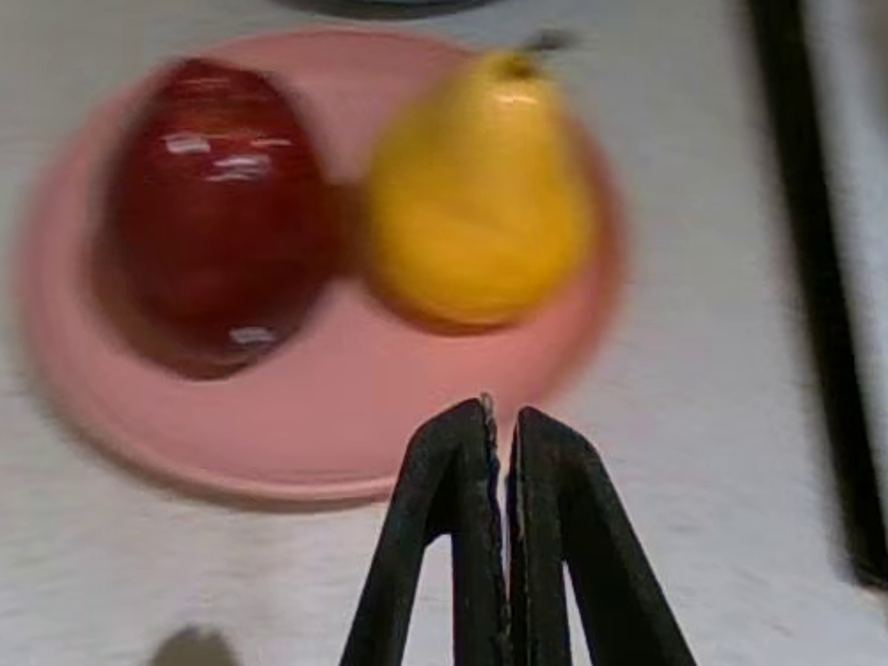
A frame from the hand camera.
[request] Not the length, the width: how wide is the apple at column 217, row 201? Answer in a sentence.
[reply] A gripper closing on the apple at column 217, row 201 needs an opening of about 6.4 cm.
